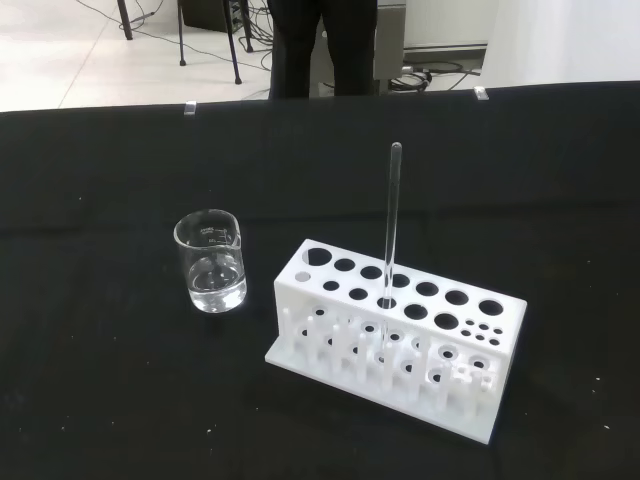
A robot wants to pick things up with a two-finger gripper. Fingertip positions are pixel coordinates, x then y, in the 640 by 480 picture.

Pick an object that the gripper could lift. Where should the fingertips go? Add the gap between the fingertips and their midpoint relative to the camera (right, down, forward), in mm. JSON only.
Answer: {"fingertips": [[168, 255], [250, 240]], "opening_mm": 88, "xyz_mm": [-122, 7, 661]}

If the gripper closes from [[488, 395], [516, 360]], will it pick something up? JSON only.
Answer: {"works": false, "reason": "finger_hits_object"}

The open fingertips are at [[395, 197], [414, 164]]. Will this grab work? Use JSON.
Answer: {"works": true}

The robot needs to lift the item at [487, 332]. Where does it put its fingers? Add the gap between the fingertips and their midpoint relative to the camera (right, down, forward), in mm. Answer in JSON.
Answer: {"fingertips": [[387, 170], [410, 178]], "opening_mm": 21, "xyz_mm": [62, -54, 496]}

